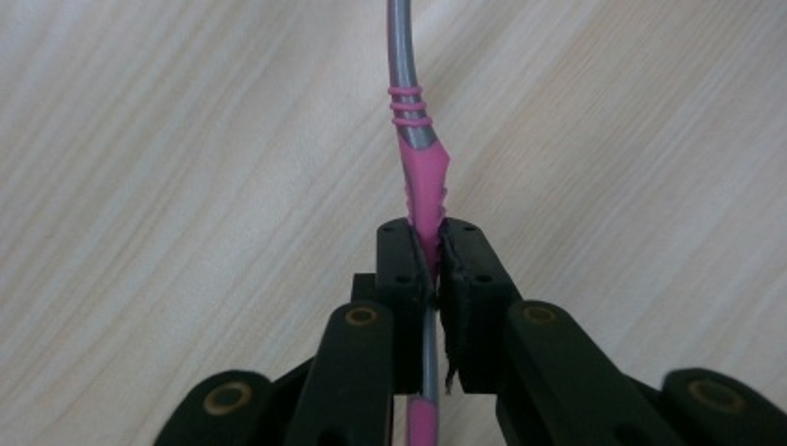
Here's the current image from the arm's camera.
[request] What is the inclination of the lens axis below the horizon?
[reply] Roughly 88 deg.
